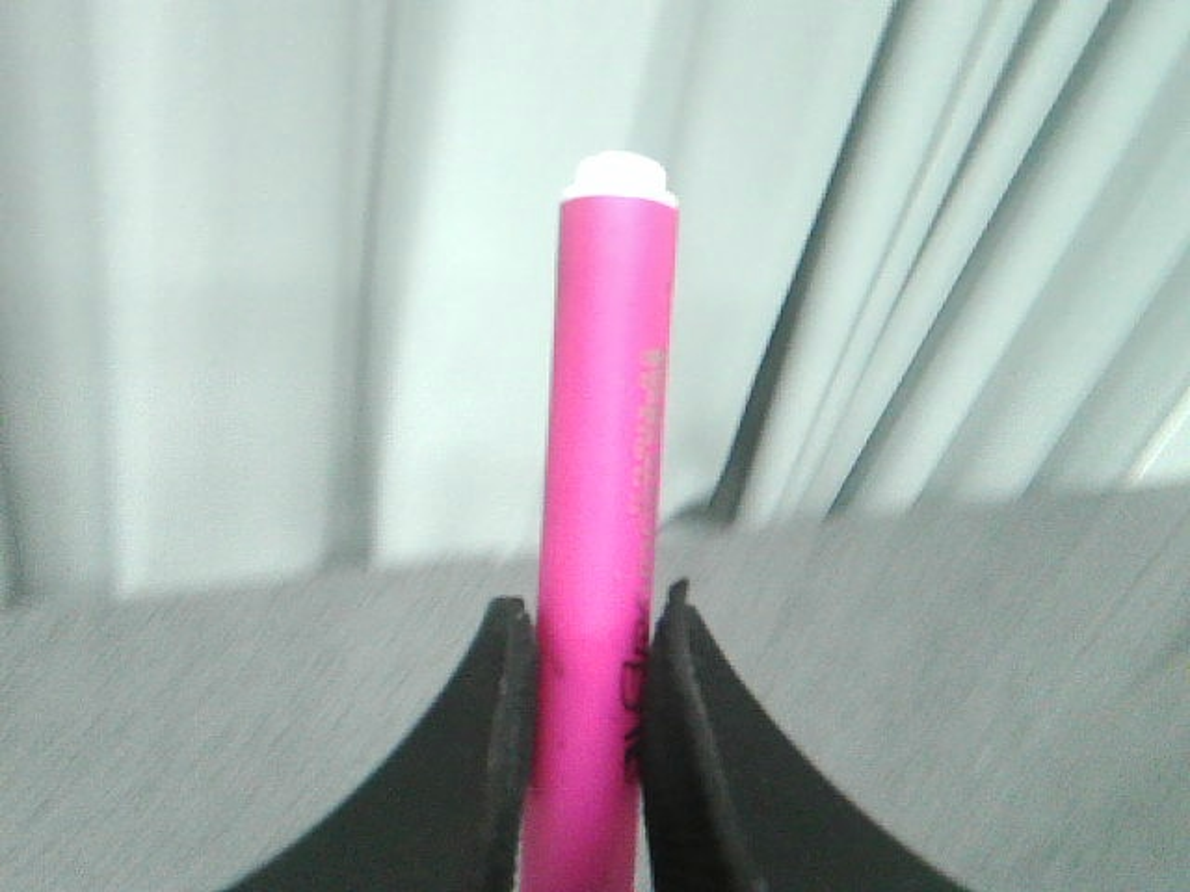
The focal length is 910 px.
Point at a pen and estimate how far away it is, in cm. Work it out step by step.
Position in the image: (618, 227)
Edge pixels: (544, 520), (655, 526)
Apparent span = √((655 - 544)² + (526 - 520)²) = 111 px
Actual span ≈ 1.3 cm
Depth = focal length · actual span / apparent span = 910 · 1.3 / 111 = 10.7 cm
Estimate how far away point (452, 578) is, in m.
0.46
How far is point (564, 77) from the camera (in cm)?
33.2
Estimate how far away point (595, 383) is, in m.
0.11
